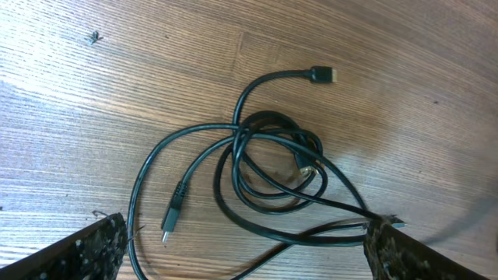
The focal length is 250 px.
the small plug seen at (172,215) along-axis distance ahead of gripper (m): 0.11
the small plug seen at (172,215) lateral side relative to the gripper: left
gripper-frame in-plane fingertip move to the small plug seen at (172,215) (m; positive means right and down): (-0.07, 0.09)
